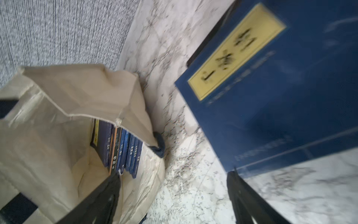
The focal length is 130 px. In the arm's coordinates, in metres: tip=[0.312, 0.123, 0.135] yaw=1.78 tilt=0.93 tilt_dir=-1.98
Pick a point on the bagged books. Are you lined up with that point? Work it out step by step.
Bagged books: pixel (120, 151)
Spot straight below the gripper: (214, 161)
Error right in the picture ≈ -0.273 m
Error up in the picture ≈ -0.048 m (as if seen from straight overhead; perspective puts the point's pixel above the landing spot)
Picture right, in the arm's axes = (cos(yaw), sin(yaw)) = (cos(1.78), sin(1.78)) = (-0.208, 0.978)
Picture up, in the arm's axes = (-sin(yaw), cos(yaw)) = (-0.978, -0.208)
Move = error right · picture right + error up · picture up = -0.273 · (-0.208, 0.978) + (-0.048) · (-0.978, -0.208) = (0.104, -0.257) m
Goal = tip + move = (0.312, 0.123) + (0.104, -0.257) = (0.416, -0.134) m
Length of the move = √(0.104² + (-0.257)²) = 0.277 m
Lined up (within 0.02 m)? 0.277 ≥ 0.02, so no
